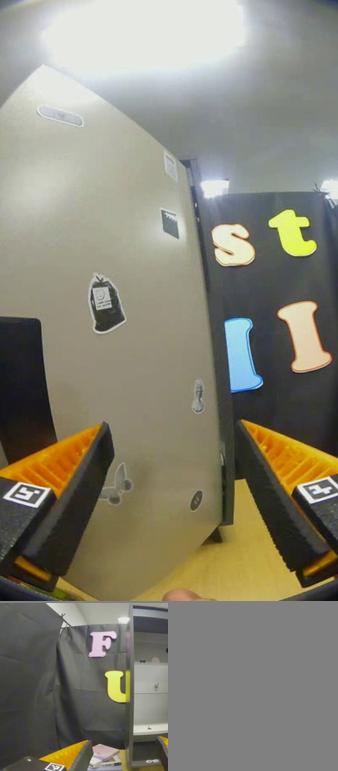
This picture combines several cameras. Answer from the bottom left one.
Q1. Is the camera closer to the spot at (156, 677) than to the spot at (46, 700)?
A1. yes

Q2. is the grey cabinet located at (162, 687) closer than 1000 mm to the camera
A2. yes

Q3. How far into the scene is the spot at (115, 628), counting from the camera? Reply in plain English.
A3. Looking through the camera, the spot at (115, 628) is about 1262 mm away.

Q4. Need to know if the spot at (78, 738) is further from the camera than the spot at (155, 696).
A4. yes

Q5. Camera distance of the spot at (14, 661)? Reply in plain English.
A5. The photo places the spot at (14, 661) at a depth of 854 mm.

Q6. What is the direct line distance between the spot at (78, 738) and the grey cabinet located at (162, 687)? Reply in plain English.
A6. The estimated distance from the grey cabinet located at (162, 687) to the spot at (78, 738) is 950 mm.

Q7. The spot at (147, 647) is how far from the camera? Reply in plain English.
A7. Looking through the camera, the spot at (147, 647) is about 729 mm away.

